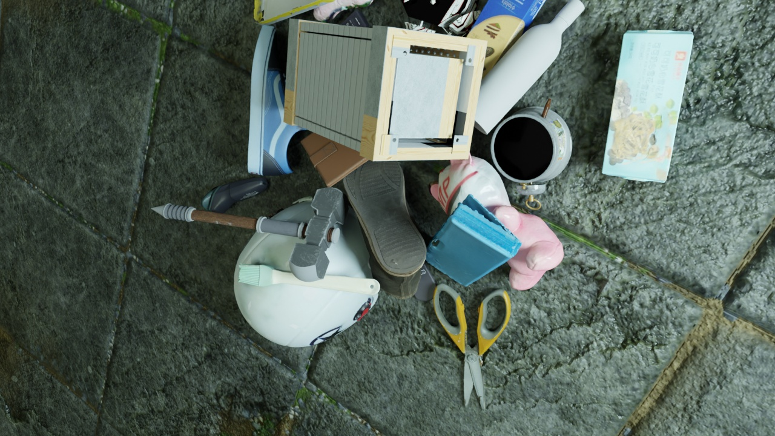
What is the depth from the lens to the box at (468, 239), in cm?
75.0
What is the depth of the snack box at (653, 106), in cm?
67.5
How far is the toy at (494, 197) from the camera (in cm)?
76.8
